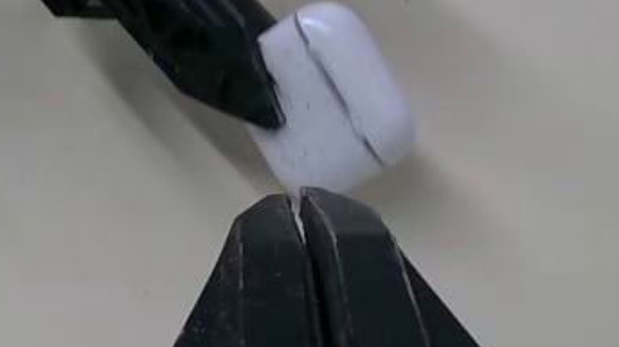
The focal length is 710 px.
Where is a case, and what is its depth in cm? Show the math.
Pixel: (339, 103)
Edges: (276, 24), (365, 180)
Apparent size = sqrt((365 - 276)^2 + (180 - 24)^2) = 180 px
Physical size ≈ 5.0 cm
Distance from the camera = focal length * physical size / apparent size = 710 * 5.0 / 180 = 19.7 cm
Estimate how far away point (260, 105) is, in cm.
19.6
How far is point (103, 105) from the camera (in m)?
0.264
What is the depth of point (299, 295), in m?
0.070
